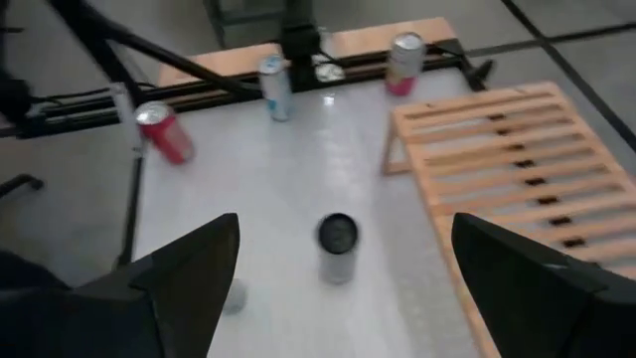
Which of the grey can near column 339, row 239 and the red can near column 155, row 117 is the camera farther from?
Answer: red can
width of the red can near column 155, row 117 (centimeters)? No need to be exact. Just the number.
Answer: 6
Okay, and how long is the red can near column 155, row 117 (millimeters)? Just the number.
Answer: 129
